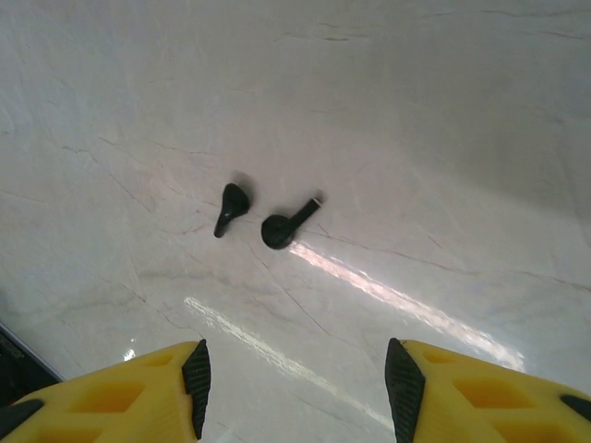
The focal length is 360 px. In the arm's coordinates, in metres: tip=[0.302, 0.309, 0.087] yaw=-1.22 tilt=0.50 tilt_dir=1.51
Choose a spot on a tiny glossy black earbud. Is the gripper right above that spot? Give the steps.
Tiny glossy black earbud: pixel (235, 198)
Spot straight below the gripper: (373, 263)
Offset right in the image ≈ -0.065 m
Offset up in the image ≈ 0.025 m
Image right, in the arm's axes = (cos(yaw), sin(yaw)) = (cos(-1.22), sin(-1.22)) = (0.344, -0.939)
Image up, in the arm's axes = (-sin(yaw), cos(yaw)) = (0.939, 0.344)
Move = offset right × image right + offset up × image up = -0.065 × (0.344, -0.939) + 0.025 × (0.939, 0.344) = (0.001, 0.070) m
Goal = tip + move = (0.302, 0.309) + (0.001, 0.070) = (0.303, 0.379) m
Length of the move = √(0.001² + 0.070²) = 0.070 m
Lined up (within 0.02 m)? 0.070 ≥ 0.02, so no
